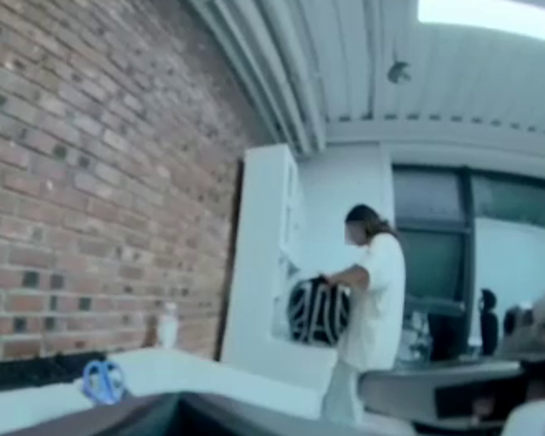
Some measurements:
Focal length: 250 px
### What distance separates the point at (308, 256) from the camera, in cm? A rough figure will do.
About 248 centimetres.

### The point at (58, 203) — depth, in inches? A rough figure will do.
About 19 inches.

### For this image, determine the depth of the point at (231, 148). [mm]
About 1566 millimetres.

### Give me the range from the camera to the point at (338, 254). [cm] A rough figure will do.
About 245 centimetres.

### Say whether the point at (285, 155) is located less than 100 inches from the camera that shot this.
Yes.

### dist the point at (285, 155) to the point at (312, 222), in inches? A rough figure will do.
About 45 inches.

